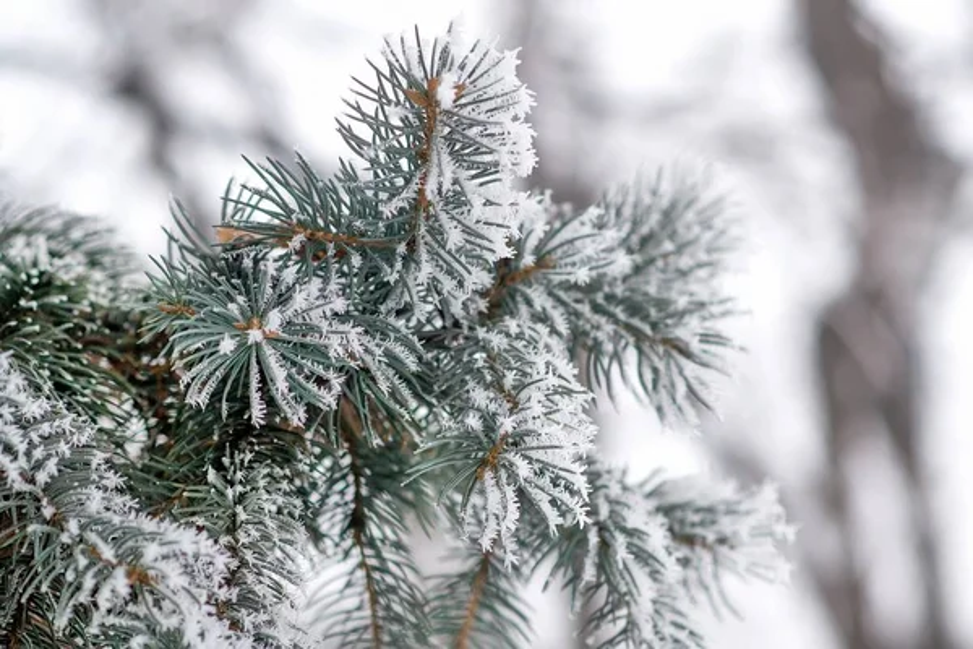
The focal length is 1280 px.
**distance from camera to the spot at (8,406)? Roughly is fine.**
Approximately 420 millimeters.

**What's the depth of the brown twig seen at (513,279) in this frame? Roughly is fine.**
The depth is 488 millimeters.

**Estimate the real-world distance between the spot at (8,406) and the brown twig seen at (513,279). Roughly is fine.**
Estimated: 186 millimeters.

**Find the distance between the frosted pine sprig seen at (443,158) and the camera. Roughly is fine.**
About 422 millimeters.

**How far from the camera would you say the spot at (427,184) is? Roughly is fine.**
Maybe 424 millimeters.

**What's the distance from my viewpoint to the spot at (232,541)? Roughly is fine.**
Approximately 427 millimeters.

